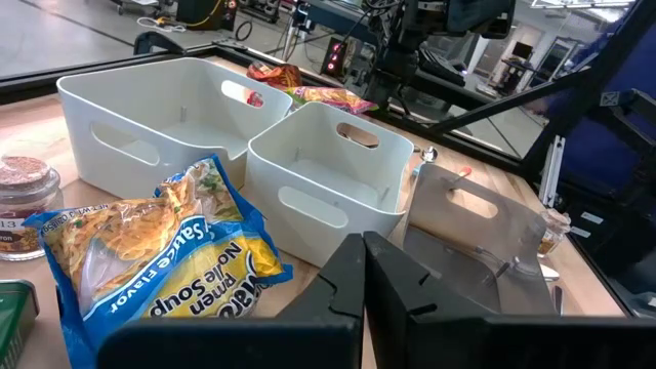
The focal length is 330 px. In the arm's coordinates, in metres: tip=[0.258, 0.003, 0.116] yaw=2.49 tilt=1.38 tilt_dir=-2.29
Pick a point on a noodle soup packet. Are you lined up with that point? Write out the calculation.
Noodle soup packet: at (164, 255)
Spot straight below the gripper: below the image
Gap right in the image ≈ -0.078 m
Gap up in the image ≈ 0.048 m
Image right, in the arm's axes = (cos(yaw), sin(yaw)) = (cos(2.49), sin(2.49)) = (-0.795, 0.606)
Image up, in the arm's axes = (-sin(yaw), cos(yaw)) = (-0.606, -0.795)
Move = gap right * image right + gap up * image up = -0.078 * (-0.795, 0.606) + 0.048 * (-0.606, -0.795) = (0.033, -0.085) m
Goal = tip + move = (0.258, 0.003) + (0.033, -0.085) = (0.291, -0.082) m
Distance to move = sqrt(0.033^2 + (-0.085)^2) = 0.091 m
Lined up (within 0.02 m)? 0.091 >= 0.02, so no
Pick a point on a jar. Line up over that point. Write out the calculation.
Jar: at (22, 200)
Spot straight below the gripper: below the image
Gap right in the image ≈ -0.168 m
Gap up in the image ≈ 0.074 m
Image right, in the arm's axes = (cos(yaw), sin(yaw)) = (cos(2.49), sin(2.49)) = (-0.795, 0.606)
Image up, in the arm's axes = (-sin(yaw), cos(yaw)) = (-0.606, -0.795)
Move = gap right * image right + gap up * image up = -0.168 * (-0.795, 0.606) + 0.074 * (-0.606, -0.795) = (0.089, -0.161) m
Goal = tip + move = (0.258, 0.003) + (0.089, -0.161) = (0.347, -0.158) m
Distance to move = sqrt(0.089^2 + (-0.161)^2) = 0.184 m
Lined up to begin with (within 0.02 m)? 0.184 >= 0.02, so no
